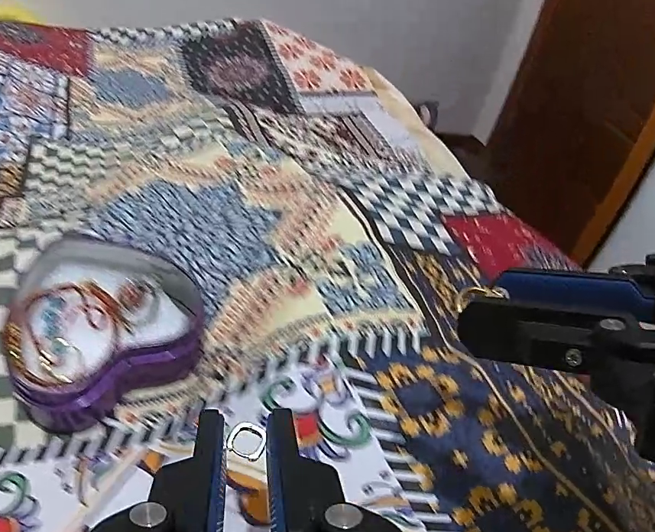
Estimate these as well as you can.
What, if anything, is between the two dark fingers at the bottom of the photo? A small silver-coloured ring is between the fingertips.
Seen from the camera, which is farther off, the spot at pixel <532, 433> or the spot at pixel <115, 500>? spot at pixel <532, 433>
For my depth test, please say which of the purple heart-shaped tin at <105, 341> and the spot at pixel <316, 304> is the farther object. spot at pixel <316, 304>
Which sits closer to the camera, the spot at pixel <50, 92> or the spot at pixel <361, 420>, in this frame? spot at pixel <361, 420>
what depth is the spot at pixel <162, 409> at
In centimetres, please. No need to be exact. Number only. 20
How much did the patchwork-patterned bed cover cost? The photo can't show its price, so I can't tell.
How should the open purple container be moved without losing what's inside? Keep it level and lift it gently by its sides so the jewelry doesn't spill out.
